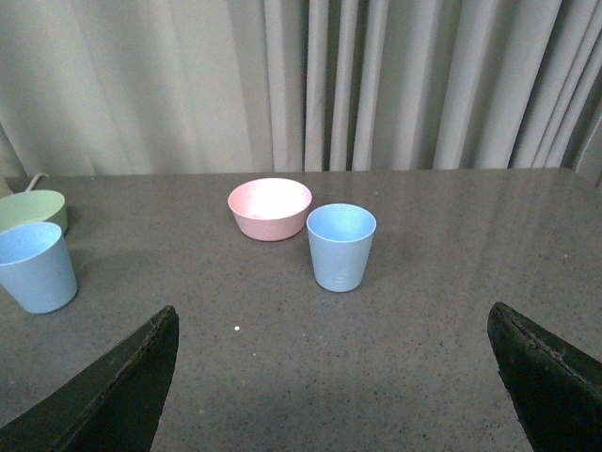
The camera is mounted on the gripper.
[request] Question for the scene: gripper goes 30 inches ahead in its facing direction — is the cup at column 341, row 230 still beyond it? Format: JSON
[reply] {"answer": false}
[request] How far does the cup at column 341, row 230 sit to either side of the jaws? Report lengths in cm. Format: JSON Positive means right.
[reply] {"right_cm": 4.0}
